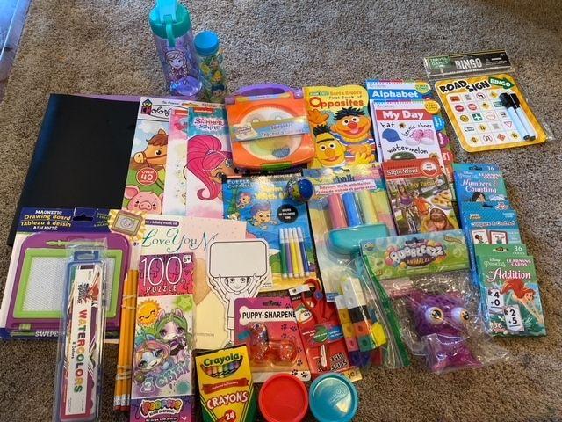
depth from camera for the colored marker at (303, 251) Around 1.175 m.
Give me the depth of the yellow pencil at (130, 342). Around 1.088 m.
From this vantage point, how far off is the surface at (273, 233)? Around 1.191 m.
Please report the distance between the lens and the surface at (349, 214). Around 1.185 m.
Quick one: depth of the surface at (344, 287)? Around 1.123 m.
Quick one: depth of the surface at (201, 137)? Around 1.275 m.
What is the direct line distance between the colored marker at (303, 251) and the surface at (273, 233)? Around 0.056 m.
